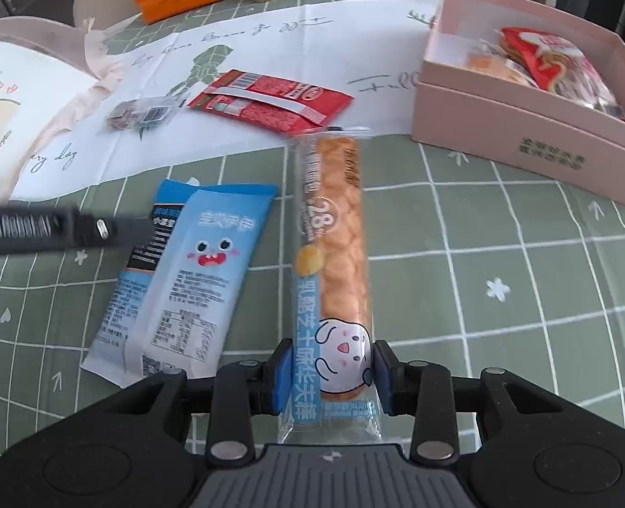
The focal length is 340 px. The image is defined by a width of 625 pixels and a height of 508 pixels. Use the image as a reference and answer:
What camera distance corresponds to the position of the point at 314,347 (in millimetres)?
125

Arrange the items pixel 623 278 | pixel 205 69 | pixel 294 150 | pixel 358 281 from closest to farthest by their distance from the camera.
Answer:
pixel 358 281 < pixel 623 278 < pixel 294 150 < pixel 205 69

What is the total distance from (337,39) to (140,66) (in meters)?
0.262

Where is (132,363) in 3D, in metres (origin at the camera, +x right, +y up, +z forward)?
(-0.100, -0.060, 0.169)

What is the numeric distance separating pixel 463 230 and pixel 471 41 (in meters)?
0.241

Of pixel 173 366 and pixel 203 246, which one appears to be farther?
pixel 203 246

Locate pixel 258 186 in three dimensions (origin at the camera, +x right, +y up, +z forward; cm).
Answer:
(-3.5, 4.4, 22.5)

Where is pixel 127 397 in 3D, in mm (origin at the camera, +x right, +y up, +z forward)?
(-46, -35, 73)

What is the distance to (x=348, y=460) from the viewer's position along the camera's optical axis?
5.3 centimetres

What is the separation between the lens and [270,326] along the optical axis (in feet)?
0.605

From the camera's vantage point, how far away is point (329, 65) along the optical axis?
29.6cm

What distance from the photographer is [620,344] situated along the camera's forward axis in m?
0.141

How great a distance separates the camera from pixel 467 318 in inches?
6.65

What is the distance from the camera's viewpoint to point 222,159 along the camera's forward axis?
0.252 meters

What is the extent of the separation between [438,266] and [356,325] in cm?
8.2

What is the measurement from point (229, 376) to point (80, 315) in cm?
18.9

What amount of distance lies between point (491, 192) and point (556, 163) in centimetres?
5.5

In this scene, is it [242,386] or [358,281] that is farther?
[358,281]

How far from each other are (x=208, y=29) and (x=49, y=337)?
41.8 centimetres

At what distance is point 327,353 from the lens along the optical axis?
0.404ft

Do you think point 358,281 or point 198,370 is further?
point 198,370

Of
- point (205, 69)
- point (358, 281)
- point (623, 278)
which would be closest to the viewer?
point (358, 281)

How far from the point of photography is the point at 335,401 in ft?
0.382
